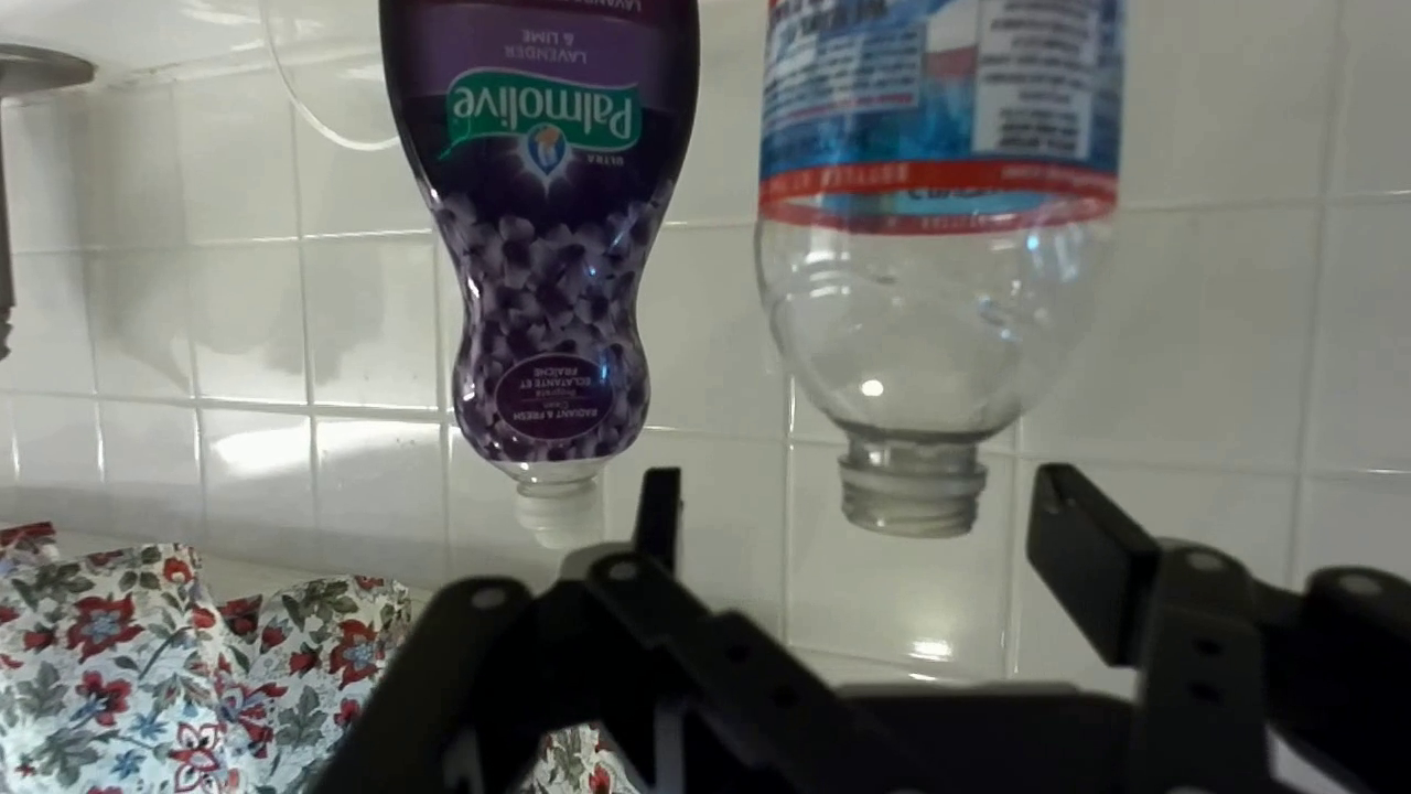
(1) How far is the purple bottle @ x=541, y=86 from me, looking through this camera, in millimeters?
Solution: 245 mm.
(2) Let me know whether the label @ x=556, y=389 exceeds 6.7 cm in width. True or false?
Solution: False.
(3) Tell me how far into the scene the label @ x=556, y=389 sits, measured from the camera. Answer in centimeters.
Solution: 25.8 cm.
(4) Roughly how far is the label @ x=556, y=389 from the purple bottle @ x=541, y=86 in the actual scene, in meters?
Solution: 0.093 m.
